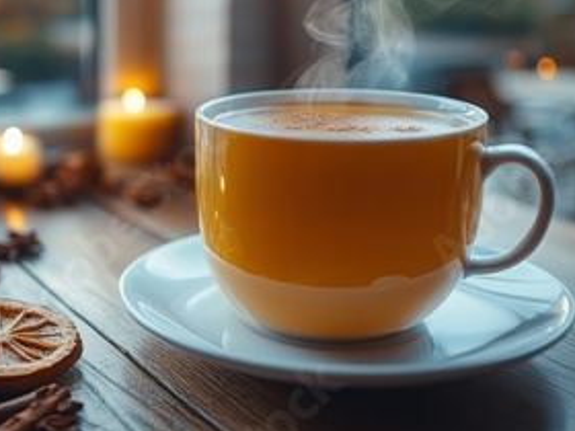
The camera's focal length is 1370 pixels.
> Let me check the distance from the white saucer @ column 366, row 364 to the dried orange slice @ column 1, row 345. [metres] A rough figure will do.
I get 0.13 metres.
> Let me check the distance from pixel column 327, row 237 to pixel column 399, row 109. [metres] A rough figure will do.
I get 0.08 metres.
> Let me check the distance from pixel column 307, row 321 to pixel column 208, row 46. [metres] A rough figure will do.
I get 0.36 metres.
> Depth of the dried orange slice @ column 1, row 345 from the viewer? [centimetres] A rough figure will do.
50 centimetres or so.
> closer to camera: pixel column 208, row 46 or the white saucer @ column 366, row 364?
That would be the white saucer @ column 366, row 364.
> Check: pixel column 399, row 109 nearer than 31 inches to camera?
Yes.
